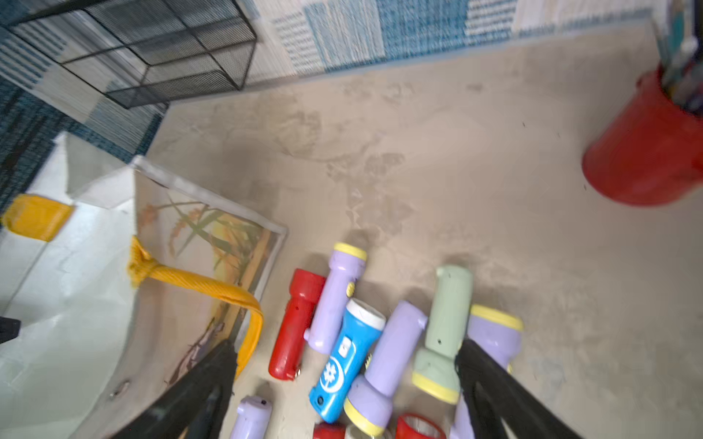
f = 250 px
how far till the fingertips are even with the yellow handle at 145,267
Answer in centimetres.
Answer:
Roughly 7.8cm.
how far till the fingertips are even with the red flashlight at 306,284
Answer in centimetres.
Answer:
Roughly 18.1cm.
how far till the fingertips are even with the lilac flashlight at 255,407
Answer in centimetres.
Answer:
Roughly 10.1cm.
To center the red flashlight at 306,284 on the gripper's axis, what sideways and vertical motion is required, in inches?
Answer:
Left: 2.1in and down: 4.8in.
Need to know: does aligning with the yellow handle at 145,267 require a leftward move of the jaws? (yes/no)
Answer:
Yes.
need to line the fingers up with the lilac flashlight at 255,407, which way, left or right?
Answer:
Left.
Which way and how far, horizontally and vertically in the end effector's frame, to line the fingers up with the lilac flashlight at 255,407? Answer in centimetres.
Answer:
Left: 10.9cm and down: 22.5cm.
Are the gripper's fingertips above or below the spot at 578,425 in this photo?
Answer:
Above.
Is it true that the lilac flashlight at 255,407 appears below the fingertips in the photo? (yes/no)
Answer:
Yes.
